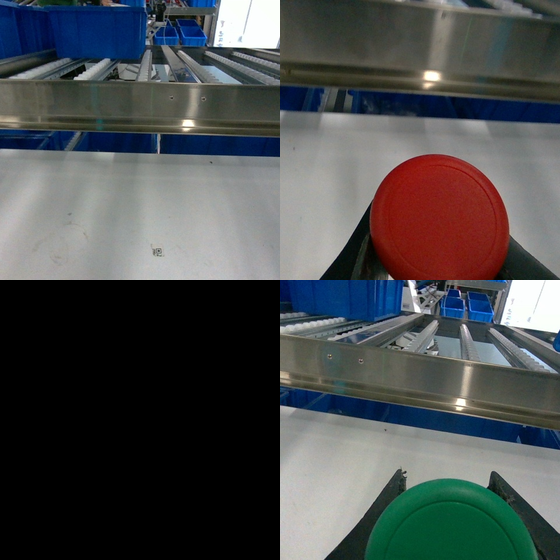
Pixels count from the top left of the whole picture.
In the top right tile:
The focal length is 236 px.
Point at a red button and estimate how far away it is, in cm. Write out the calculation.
Location: (440, 218)
Edges: (370, 217), (507, 217)
Apparent size = 507 - 370 = 137 px
Actual size: about 3.8 cm
Depth = focal length * actual size / apparent size = 236 * 3.8 / 137 = 6.5 cm
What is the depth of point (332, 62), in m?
0.252
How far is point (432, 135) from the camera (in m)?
0.370
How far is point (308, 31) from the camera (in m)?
0.224
